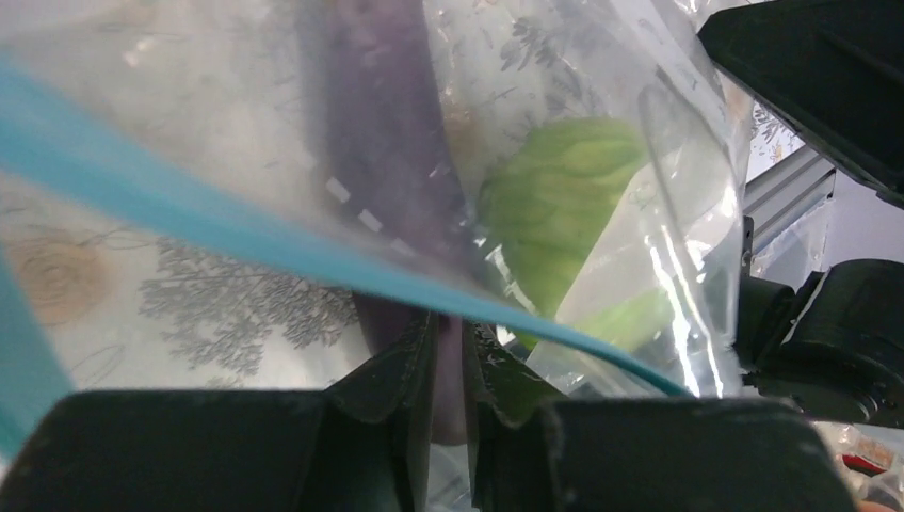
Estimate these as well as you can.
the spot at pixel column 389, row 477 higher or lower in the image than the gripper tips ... lower
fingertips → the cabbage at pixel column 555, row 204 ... 0.06 m
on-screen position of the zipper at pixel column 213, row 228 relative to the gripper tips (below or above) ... above
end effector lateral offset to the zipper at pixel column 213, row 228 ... left 0.08 m
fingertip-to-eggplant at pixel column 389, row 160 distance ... 0.07 m
